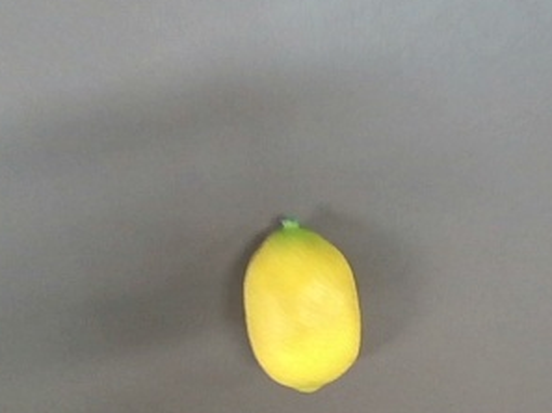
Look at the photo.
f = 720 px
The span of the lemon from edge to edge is 5.9 cm.
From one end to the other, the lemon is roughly 9.1 cm.
